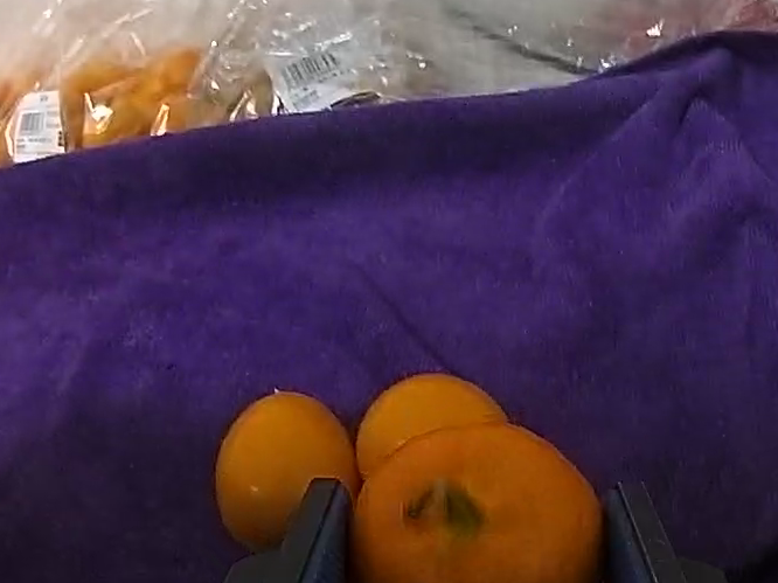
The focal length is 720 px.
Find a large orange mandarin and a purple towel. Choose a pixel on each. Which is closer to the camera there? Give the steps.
Large orange mandarin: pixel (473, 552), depth ≈ 9.7 cm
Purple towel: pixel (623, 251), depth ≈ 19.9 cm
Depths: 9.7 < 19.9
Closer to the camera: large orange mandarin
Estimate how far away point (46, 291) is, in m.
0.240
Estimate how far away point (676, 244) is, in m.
0.187
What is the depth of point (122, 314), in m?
0.224
